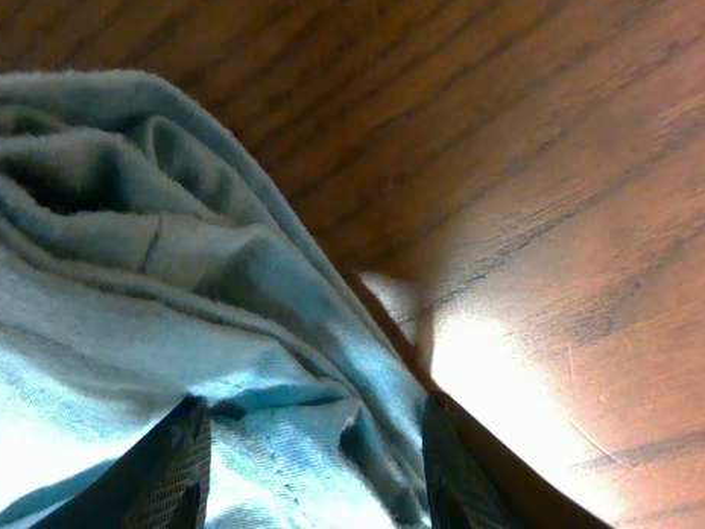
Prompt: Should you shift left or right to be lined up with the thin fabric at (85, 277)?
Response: Left.

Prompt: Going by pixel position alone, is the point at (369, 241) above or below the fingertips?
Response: Above.

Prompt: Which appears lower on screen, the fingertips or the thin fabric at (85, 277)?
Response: The fingertips.

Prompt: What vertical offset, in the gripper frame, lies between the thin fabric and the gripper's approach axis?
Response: Up: 0.039 m.

